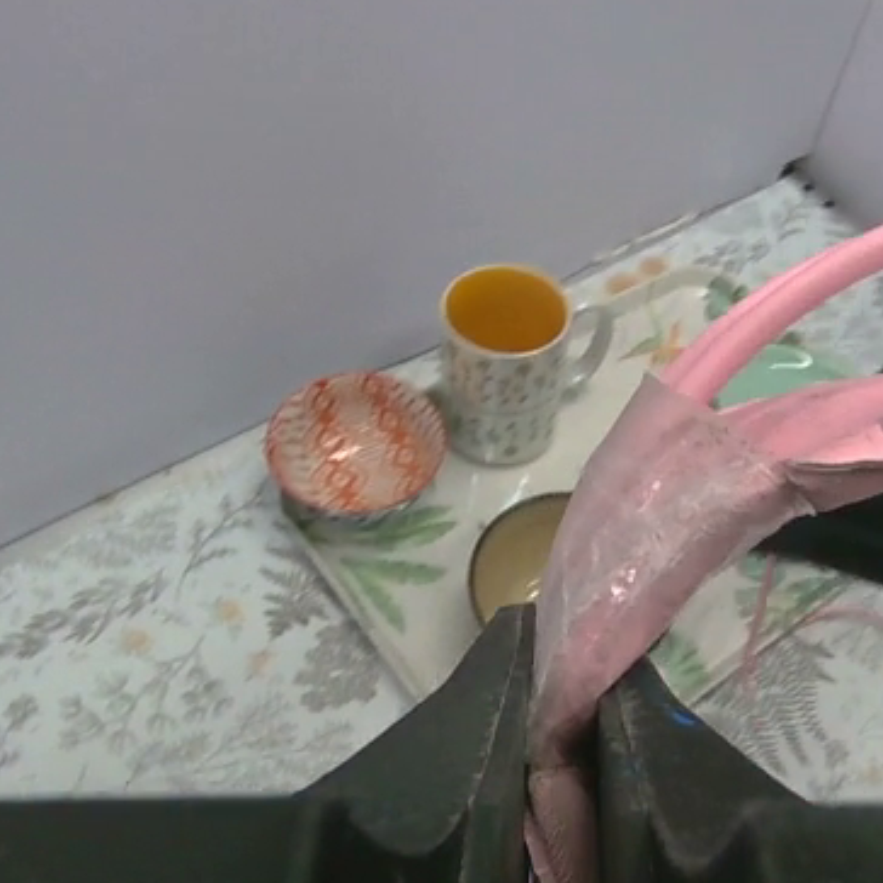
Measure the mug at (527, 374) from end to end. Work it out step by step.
Real size ≈ 13.6 cm
Opposite edges: (527, 268), (527, 459)
Apparent size = 459 - 268 = 191 px
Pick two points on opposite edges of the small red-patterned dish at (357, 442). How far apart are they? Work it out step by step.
Real size ≈ 11.9 cm
Opposite edges: (265, 447), (445, 447)
Apparent size = 445 - 265 = 180 px
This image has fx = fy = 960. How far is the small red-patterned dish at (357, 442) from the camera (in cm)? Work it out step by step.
Depth = focal length · real size / apparent size = 960 · 11.9 / 180 = 63.5 cm
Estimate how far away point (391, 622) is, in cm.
63.1
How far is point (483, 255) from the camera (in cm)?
76.4
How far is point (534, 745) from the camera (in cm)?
11.2
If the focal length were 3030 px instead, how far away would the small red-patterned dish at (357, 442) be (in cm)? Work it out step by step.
Depth = focal length · real size / apparent size = 3030 · 11.9 / 180 = 200.3 cm
